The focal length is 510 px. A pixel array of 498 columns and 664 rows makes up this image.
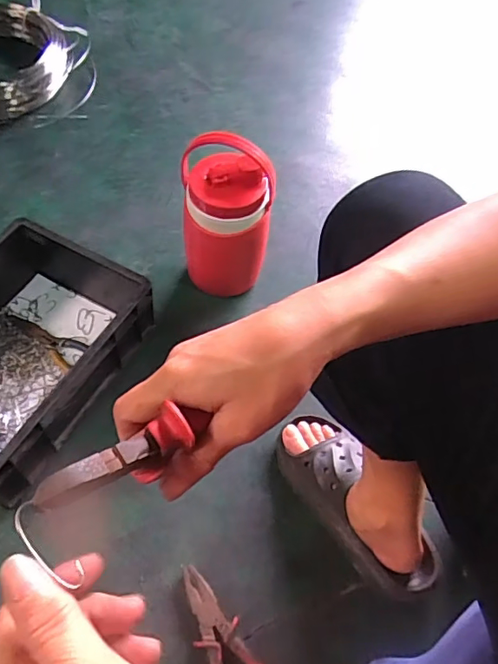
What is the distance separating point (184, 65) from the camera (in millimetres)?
1180

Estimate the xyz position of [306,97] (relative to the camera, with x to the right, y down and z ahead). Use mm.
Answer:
(127, -534, 1178)

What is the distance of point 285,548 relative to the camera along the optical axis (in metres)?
0.64

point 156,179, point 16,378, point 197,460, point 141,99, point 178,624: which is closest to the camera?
point 197,460

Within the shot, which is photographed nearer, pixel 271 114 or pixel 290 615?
pixel 290 615

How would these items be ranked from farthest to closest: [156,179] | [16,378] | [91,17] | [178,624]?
[91,17] > [156,179] > [16,378] > [178,624]

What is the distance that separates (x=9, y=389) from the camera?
2.335 ft

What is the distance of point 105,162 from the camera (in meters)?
1.00

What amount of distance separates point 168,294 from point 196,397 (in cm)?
63.2

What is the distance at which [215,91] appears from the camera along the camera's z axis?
1.15 metres

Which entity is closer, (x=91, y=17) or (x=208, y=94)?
(x=208, y=94)

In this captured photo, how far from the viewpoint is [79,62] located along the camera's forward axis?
3.720 feet

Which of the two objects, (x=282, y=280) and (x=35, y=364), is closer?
(x=35, y=364)

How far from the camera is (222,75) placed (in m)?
1.18

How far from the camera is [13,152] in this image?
3.319 ft

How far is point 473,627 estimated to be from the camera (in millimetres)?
492

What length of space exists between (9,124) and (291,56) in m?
0.69

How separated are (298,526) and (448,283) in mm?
462

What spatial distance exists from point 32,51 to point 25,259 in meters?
0.74

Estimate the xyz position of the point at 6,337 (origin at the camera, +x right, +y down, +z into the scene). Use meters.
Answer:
(-0.371, 0.007, 0.751)

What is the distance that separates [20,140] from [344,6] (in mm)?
985

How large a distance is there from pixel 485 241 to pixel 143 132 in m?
0.92

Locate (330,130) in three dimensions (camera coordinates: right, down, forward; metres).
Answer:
(0.170, -0.434, 1.116)
